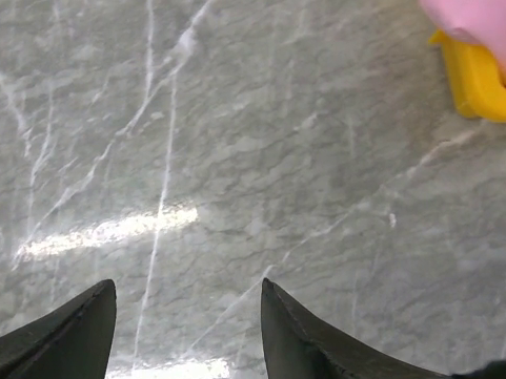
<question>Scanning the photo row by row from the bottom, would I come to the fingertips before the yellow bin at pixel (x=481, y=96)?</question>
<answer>Yes.</answer>
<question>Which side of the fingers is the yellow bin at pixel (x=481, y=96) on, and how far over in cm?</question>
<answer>Estimate: 14.1 cm right.</answer>
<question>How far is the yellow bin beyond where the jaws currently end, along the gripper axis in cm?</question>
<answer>10.2 cm along the approach axis.</answer>
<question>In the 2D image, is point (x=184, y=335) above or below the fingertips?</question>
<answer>In the 2D image, point (x=184, y=335) is below the fingertips.</answer>
